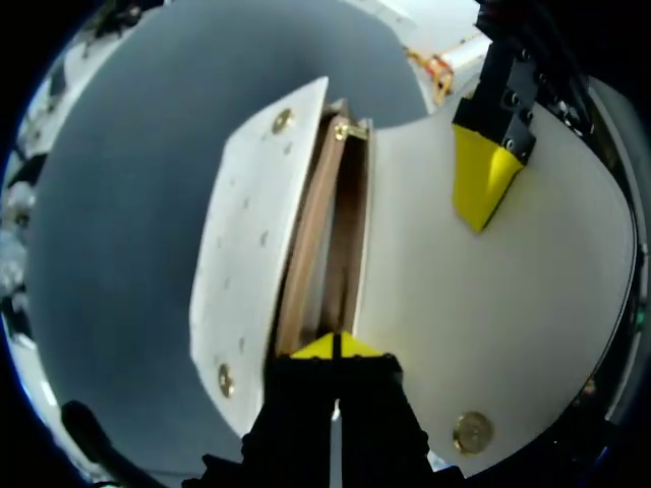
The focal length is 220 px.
The depth of the surface at (469, 268) is 8 centimetres.
The depth of the surface at (512, 251) is 6 centimetres.
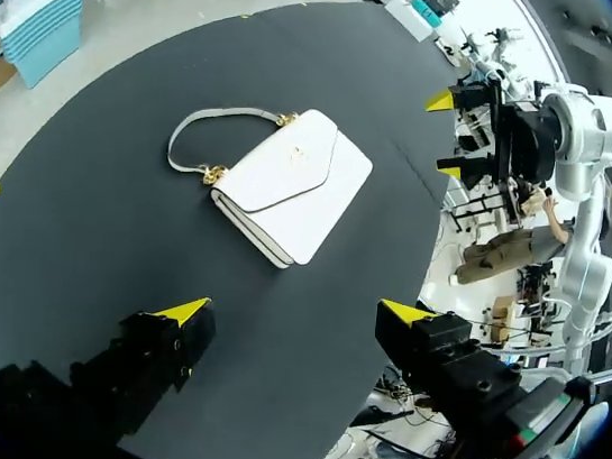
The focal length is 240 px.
The depth of the surface at (108, 162) is 21 centimetres.
The depth of the surface at (235, 370) is 25 centimetres.
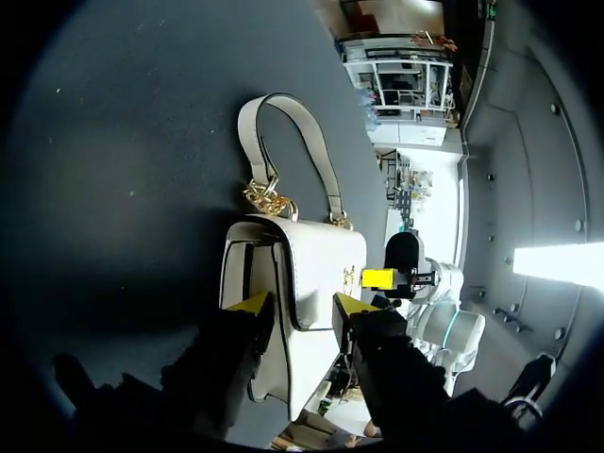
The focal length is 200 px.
The depth of the surface at (428, 125) is 354 centimetres.
The depth of the surface at (343, 88) is 29 centimetres.
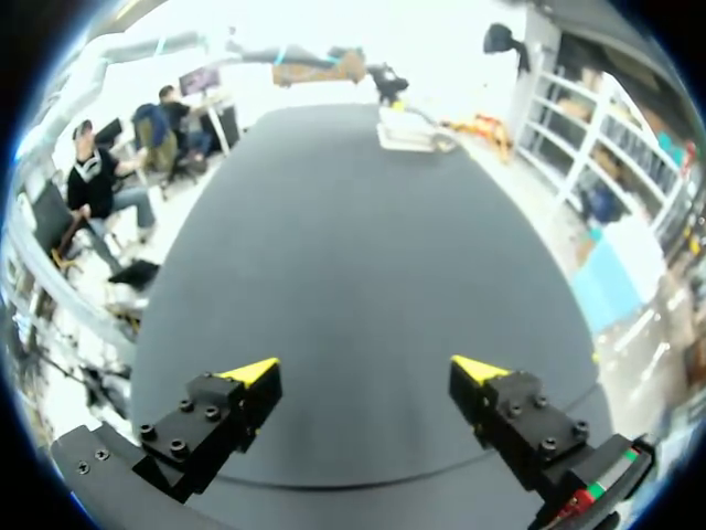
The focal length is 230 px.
The depth of the surface at (453, 263) is 31 centimetres.
The depth of the surface at (397, 255) is 32 centimetres.
